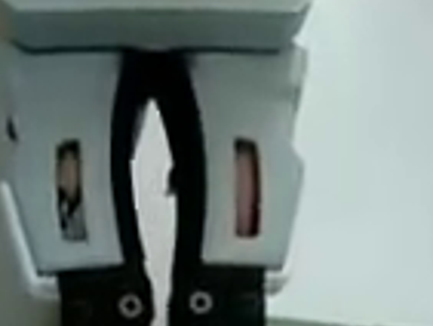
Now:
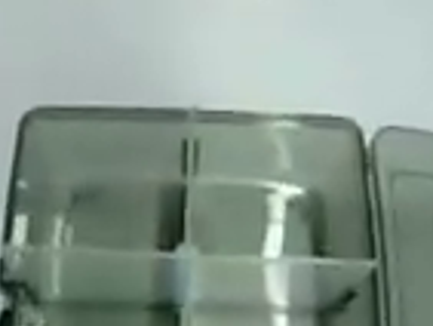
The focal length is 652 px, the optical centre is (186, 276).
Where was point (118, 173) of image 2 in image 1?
out of view
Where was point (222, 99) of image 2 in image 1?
[381, 320]
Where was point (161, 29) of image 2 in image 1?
[331, 258]
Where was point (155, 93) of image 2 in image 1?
[328, 312]
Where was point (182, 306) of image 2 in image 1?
out of view
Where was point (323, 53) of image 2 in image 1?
out of view
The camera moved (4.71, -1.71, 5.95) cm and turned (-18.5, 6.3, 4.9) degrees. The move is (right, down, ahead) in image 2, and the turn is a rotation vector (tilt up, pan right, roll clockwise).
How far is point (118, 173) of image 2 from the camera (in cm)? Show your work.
Match in image 1: out of view, so can't triangulate
Estimated depth ≈ 25.0 cm
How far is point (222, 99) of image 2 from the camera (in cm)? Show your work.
Match in image 1: (381, 320)
Lens distortion: too large to triangulate
Estimated depth ≈ 26.7 cm
